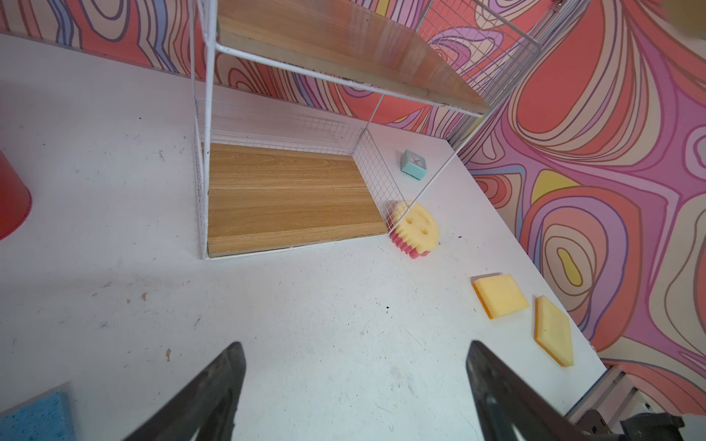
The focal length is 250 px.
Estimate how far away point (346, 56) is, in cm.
19.8
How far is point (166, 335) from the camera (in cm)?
25.0
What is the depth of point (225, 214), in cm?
33.7
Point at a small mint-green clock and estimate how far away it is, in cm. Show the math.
Pixel: (414, 164)
Edges: (400, 157), (427, 172)
Size in pixels = sqrt((427 - 400)^2 + (172 - 157)^2) = 31 px
Actual size: about 7.3 cm
Depth = focal length * actual size / size in pixels = 250 * 7.3 / 31 = 58.9 cm
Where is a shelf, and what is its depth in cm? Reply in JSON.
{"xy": [291, 199], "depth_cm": 40.3}
